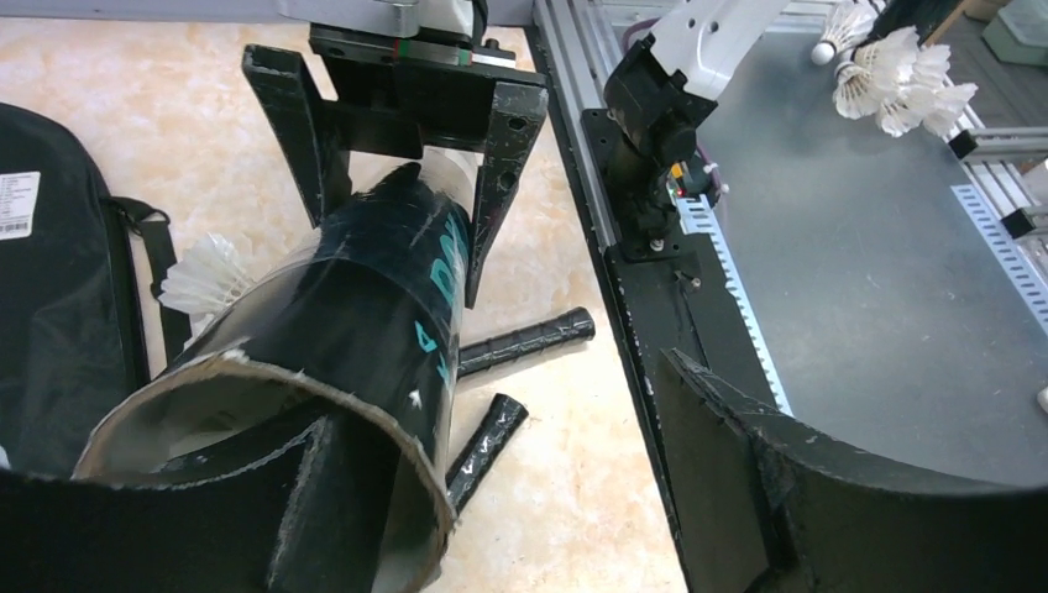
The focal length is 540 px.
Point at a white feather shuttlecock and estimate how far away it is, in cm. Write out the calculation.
Position in the image: (205, 283)
Endpoints: (174, 308), (238, 252)
Size in the image = sqrt((238 - 174)^2 + (308 - 252)^2) = 85 px
True size ≈ 6.1 cm
Depth = focal length * true size / size in the image = 540 * 6.1 / 85 = 38.8 cm
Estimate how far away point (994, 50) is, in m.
2.495
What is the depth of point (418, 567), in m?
0.111
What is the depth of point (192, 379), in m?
0.091
